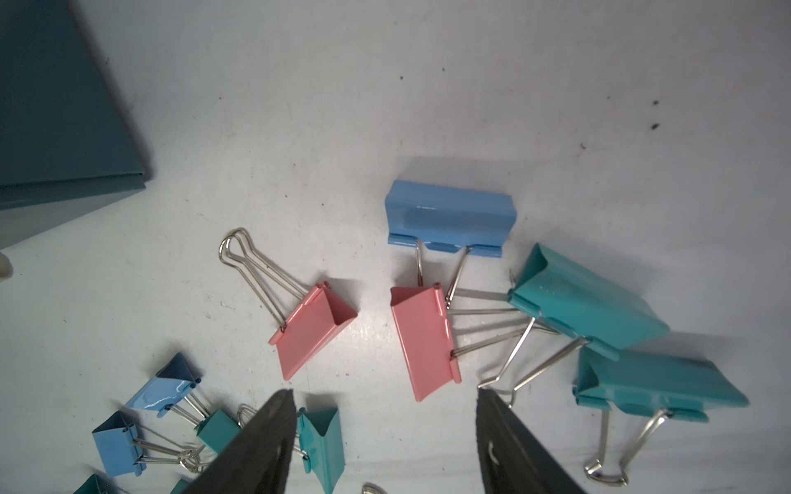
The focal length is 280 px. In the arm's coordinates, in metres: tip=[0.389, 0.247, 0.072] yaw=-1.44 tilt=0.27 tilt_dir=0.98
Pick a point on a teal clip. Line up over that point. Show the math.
Teal clip: pixel (586, 307)
Going straight down, the gripper lands at: (404, 336)
Offset right in the picture ≈ 0.074 m
Offset up in the picture ≈ 0.023 m
Picture right, in the arm's axes = (cos(yaw), sin(yaw)) = (cos(-1.44), sin(-1.44)) = (0.130, -0.991)
Picture up, in the arm's axes = (-sin(yaw), cos(yaw)) = (0.991, 0.130)
Move = offset right × picture right + offset up × picture up = 0.074 × (0.130, -0.991) + 0.023 × (0.991, 0.130) = (0.032, -0.070) m
Target = tip + move = (0.389, 0.247) + (0.032, -0.070) = (0.421, 0.177) m
Distance to move = √(0.032² + (-0.070)²) = 0.077 m
Lined up before moving (within 0.02 m)? 0.077 ≥ 0.02, so no
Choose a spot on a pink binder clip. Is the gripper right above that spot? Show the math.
Pink binder clip: pixel (322, 314)
Going straight down, the gripper lands at: (404, 336)
Offset right in the picture ≈ -0.043 m
Offset up in the picture ≈ 0.004 m
Picture right, in the arm's axes = (cos(yaw), sin(yaw)) = (cos(-1.44), sin(-1.44)) = (0.130, -0.991)
Picture up, in the arm's axes = (-sin(yaw), cos(yaw)) = (0.991, 0.130)
Move = offset right × picture right + offset up × picture up = -0.043 × (0.130, -0.991) + 0.004 × (0.991, 0.130) = (-0.002, 0.043) m
Target = tip + move = (0.389, 0.247) + (-0.002, 0.043) = (0.387, 0.290) m
Distance to move = √((-0.002)² + 0.043²) = 0.043 m
Lined up (within 0.02 m)? 0.043 ≥ 0.02, so no
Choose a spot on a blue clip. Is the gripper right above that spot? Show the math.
Blue clip: pixel (451, 218)
Going straight down, the gripper lands at: (404, 336)
Offset right in the picture ≈ 0.018 m
Offset up in the picture ≈ 0.053 m
Picture right, in the arm's axes = (cos(yaw), sin(yaw)) = (cos(-1.44), sin(-1.44)) = (0.130, -0.991)
Picture up, in the arm's axes = (-sin(yaw), cos(yaw)) = (0.991, 0.130)
Move = offset right × picture right + offset up × picture up = 0.018 × (0.130, -0.991) + 0.053 × (0.991, 0.130) = (0.055, -0.011) m
Target = tip + move = (0.389, 0.247) + (0.055, -0.011) = (0.444, 0.236) m
Distance to move = √(0.055² + (-0.011)²) = 0.056 m
Lined up (within 0.02 m)? 0.056 ≥ 0.02, so no
